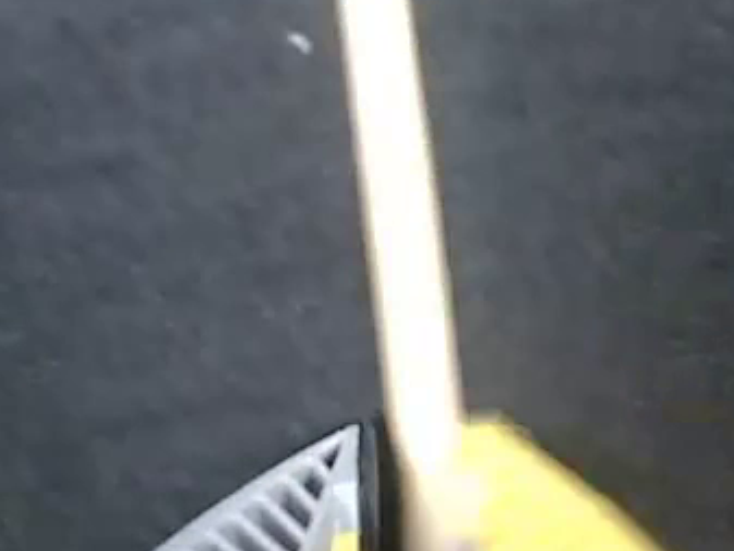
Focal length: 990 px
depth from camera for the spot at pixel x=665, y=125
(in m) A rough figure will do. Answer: 0.11 m.
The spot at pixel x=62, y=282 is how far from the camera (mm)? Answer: 126 mm.
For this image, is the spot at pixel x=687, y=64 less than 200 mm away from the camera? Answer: Yes.
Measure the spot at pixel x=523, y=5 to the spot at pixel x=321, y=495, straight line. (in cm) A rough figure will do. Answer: 6 cm.
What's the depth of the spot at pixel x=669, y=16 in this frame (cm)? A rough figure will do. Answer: 11 cm.
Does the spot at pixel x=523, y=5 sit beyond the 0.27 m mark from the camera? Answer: No.
